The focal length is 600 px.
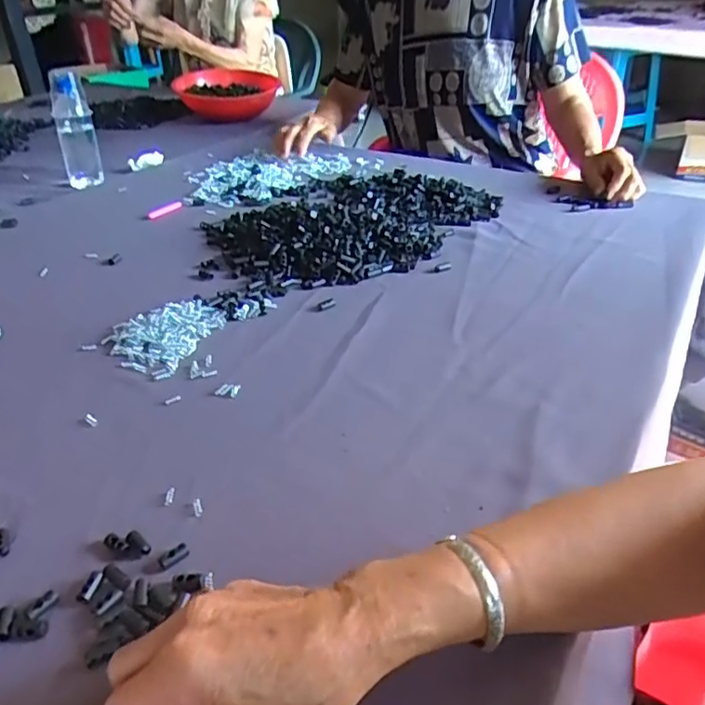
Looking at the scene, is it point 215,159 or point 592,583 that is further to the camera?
point 215,159

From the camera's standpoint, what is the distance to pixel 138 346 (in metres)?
0.589

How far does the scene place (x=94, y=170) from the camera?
1.072 meters

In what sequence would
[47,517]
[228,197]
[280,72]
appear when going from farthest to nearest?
1. [280,72]
2. [228,197]
3. [47,517]

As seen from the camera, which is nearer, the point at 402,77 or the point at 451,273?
the point at 451,273

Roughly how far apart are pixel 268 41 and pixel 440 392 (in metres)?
1.449

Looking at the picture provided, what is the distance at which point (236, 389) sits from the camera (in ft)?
1.748

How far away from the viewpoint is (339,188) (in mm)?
961

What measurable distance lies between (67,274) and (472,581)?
642mm

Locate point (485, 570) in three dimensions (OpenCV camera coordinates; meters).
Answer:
(0.064, 0.104, 0.289)

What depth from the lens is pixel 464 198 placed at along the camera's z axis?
87.9cm

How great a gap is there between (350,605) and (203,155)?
1016 millimetres

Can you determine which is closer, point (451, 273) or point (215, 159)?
point (451, 273)

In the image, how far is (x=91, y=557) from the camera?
1.281ft

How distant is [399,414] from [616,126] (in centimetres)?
106.6

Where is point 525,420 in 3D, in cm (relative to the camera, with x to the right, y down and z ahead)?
(14.2, 5.6, 49.8)

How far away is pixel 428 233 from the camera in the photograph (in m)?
0.789

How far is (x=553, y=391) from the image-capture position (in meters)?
0.529

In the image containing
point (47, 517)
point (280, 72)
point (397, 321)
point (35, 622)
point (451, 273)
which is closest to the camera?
point (35, 622)

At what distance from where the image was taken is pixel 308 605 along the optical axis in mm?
281

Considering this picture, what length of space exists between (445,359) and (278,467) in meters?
0.197

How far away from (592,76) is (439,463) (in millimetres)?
971

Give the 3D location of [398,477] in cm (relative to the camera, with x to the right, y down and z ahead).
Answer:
(3.4, 9.2, 44.6)
